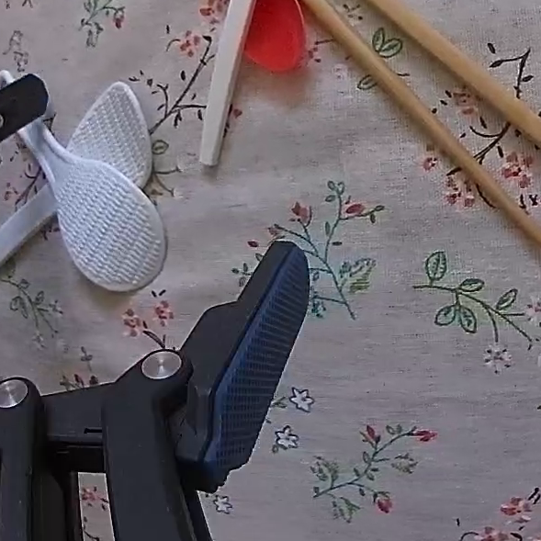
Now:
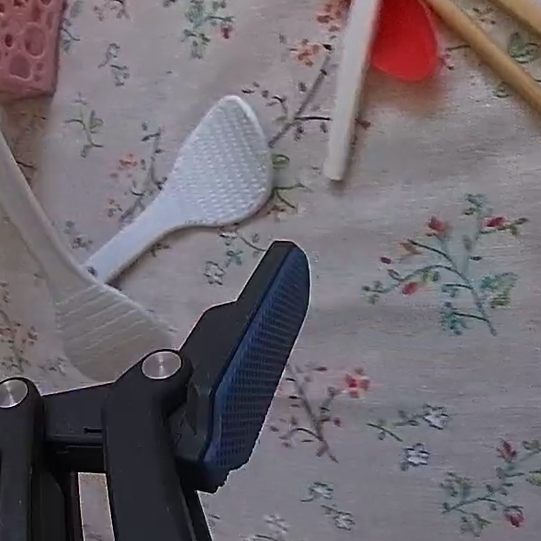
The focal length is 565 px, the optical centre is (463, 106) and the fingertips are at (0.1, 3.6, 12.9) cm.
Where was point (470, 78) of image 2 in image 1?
[336, 71]
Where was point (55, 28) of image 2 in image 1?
out of view
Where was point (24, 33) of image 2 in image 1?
out of view
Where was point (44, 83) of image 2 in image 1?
out of view
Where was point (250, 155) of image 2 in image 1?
[132, 140]
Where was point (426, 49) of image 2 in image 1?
[295, 42]
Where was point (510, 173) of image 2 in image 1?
[369, 161]
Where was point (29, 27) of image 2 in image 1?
out of view
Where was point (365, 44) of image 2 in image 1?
[239, 36]
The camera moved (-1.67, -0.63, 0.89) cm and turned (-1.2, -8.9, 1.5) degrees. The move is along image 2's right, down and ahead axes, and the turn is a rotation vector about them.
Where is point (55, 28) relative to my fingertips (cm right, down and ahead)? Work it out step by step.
Same point in image 1: out of view, so can't triangulate
Estimated depth ≈ 24.3 cm
Right of the camera ≈ -21.9 cm
Down from the camera ≈ -4.2 cm
From the fingertips = (right, down, depth) − fingertips = (-21.9, -4.2, 24.3) − (0.1, 3.6, 12.9) = (-22.0, -7.8, 11.4) cm
Would closing now pinch that exact spot? no
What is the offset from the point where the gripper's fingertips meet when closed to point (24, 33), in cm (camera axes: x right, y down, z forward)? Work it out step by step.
Same point in image 1: out of view, so can't triangulate
Estimated depth ≈ 22.1 cm
Right of the camera ≈ -22.3 cm
Down from the camera ≈ -3.7 cm
From the fingertips = (right, down, depth) − fingertips = (-22.3, -3.7, 22.1) − (0.1, 3.6, 12.9) = (-22.4, -7.3, 9.2) cm
Would closing now pinch that exact spot? no
